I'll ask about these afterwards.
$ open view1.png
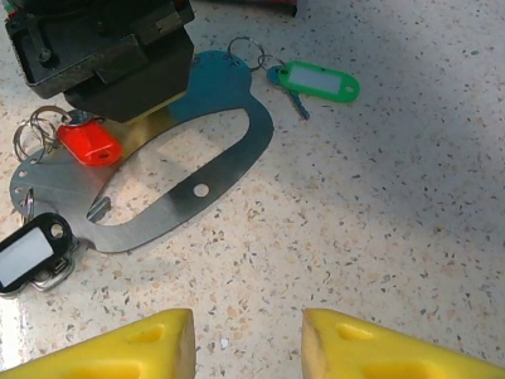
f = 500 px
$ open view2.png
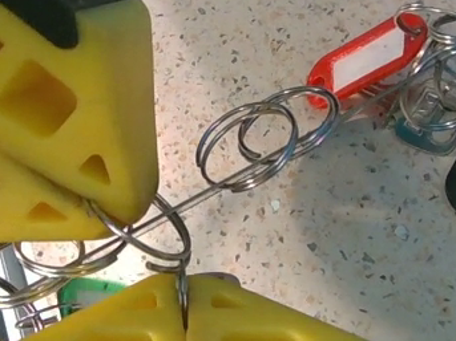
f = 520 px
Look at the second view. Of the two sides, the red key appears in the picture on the right.
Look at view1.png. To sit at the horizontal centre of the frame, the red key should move right.
